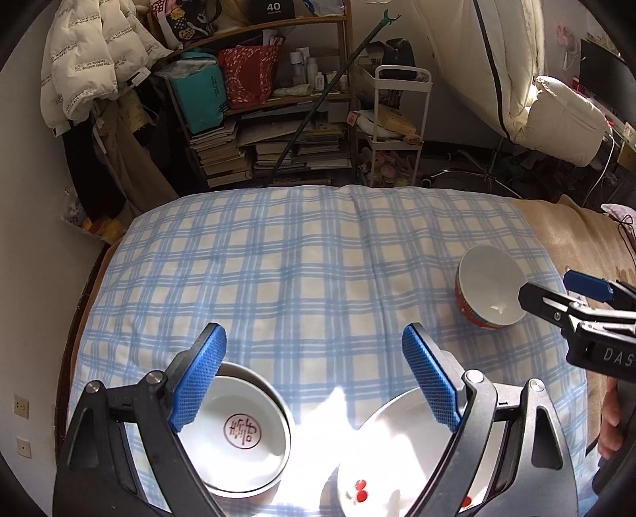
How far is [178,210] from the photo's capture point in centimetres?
43.7

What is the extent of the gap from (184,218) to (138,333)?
230mm

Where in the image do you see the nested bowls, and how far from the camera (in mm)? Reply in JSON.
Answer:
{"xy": [238, 434], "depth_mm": 207}

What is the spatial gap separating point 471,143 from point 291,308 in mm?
1497

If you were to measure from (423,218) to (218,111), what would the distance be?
2.653 ft

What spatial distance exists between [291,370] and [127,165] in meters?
1.010

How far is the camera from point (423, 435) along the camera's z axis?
18.9 cm

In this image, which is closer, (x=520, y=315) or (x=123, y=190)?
(x=520, y=315)

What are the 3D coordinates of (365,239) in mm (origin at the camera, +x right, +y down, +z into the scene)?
(73, -28, 351)

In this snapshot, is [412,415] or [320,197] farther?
[320,197]

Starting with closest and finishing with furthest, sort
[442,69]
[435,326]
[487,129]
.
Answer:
[435,326] → [442,69] → [487,129]

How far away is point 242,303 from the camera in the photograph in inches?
11.73

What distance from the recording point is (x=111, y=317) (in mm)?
303

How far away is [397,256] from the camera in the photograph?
12.80 inches

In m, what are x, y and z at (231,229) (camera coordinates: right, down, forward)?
(-0.135, -0.048, 0.381)

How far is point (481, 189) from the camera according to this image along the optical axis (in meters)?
1.012

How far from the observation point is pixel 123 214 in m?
0.801

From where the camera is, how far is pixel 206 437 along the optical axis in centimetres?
20.2
